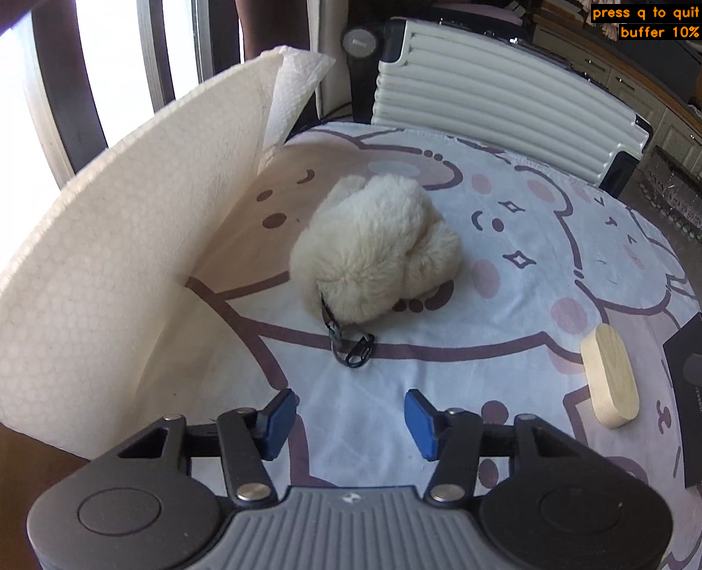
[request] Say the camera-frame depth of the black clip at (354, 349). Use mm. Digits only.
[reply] 230
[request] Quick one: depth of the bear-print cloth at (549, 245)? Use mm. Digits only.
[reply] 331
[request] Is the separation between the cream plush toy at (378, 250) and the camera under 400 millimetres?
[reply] yes
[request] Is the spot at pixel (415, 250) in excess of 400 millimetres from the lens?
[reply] no
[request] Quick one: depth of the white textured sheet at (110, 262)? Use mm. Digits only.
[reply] 147
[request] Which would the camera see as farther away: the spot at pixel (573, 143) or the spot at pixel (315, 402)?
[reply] spot at pixel (573, 143)
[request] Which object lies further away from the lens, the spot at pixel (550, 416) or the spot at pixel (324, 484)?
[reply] spot at pixel (550, 416)
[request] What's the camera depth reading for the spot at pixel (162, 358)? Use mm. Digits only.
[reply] 224
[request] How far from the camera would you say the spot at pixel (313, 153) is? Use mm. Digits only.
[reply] 418
